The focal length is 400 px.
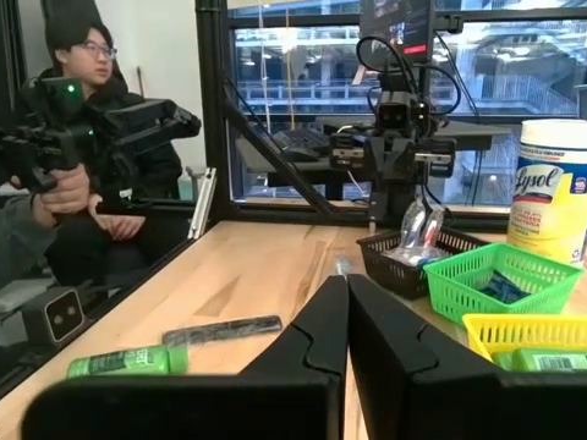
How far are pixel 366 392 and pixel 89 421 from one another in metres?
0.058

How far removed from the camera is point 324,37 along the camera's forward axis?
3.367m

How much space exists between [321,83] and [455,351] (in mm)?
3611

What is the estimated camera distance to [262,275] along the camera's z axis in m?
0.591

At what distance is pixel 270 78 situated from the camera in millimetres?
3562

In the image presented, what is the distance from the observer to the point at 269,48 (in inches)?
137.90

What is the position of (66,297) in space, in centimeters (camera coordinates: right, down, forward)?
(-24.0, 8.2, 43.1)

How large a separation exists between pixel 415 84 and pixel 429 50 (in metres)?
0.644

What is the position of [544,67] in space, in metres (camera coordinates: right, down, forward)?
(2.038, -1.235, 3.095)

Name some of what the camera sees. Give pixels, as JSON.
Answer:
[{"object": "person", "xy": [93, 66]}]

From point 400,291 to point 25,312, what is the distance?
0.421 m

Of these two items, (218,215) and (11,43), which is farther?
(11,43)

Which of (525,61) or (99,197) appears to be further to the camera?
(525,61)

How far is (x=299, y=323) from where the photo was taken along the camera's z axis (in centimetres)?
7.5

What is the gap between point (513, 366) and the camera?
32.8 cm

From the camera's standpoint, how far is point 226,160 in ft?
2.677

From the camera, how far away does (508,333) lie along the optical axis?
1.169 ft

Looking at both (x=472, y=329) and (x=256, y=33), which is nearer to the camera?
(x=472, y=329)
